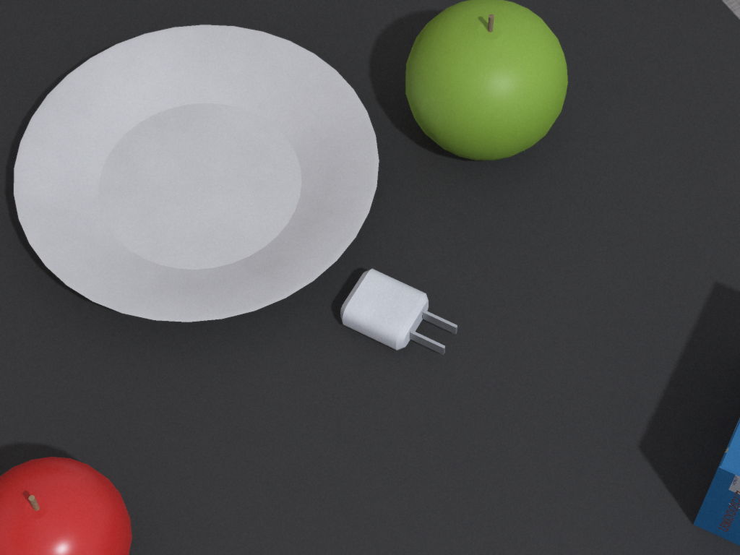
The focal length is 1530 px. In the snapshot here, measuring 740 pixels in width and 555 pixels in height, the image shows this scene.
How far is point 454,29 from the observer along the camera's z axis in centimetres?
74.2

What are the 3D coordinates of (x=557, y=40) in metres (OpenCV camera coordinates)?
(0.093, -0.118, 0.761)

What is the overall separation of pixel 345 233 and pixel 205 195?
0.081m

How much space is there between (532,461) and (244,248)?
0.584ft

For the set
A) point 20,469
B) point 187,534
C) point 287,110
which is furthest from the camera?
point 287,110

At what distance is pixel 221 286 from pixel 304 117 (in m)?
0.110

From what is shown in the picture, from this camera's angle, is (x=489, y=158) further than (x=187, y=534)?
Yes

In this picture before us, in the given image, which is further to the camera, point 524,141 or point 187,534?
point 524,141

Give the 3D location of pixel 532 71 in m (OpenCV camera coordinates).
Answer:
(0.078, -0.099, 0.736)

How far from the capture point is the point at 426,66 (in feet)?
2.442

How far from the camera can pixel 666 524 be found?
684mm

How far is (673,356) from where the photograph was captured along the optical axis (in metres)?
0.729

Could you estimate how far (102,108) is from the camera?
797 mm

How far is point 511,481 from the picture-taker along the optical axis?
0.696 metres

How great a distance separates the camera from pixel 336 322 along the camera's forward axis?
2.430 feet

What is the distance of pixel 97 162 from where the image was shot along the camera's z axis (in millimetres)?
786

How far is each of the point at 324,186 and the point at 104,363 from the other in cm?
14.2
